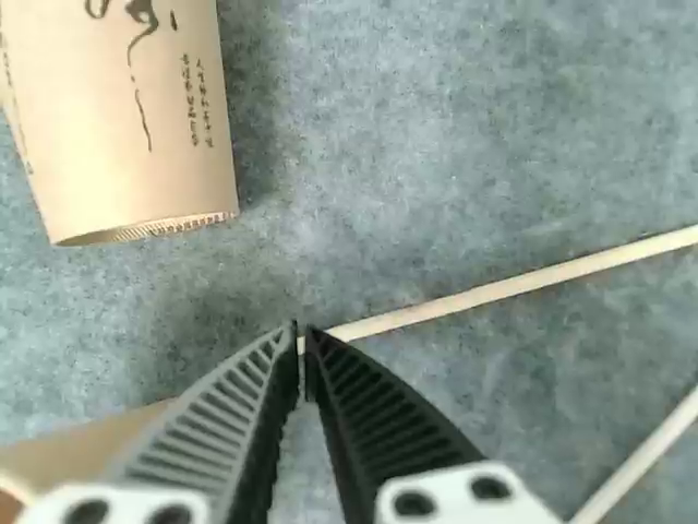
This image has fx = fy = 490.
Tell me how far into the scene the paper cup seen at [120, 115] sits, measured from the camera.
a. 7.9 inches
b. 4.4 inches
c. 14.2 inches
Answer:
b
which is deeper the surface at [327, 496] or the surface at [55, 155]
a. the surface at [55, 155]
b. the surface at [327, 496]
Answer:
b
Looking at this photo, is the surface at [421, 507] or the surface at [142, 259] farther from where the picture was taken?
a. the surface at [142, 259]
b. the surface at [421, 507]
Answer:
a
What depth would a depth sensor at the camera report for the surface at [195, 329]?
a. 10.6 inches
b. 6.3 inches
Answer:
b
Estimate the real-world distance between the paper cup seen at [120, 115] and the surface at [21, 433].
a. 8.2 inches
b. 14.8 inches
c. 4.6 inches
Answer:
c
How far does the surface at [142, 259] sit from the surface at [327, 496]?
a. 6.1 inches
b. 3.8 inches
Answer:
b
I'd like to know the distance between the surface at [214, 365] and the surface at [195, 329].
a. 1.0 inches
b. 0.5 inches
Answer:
b
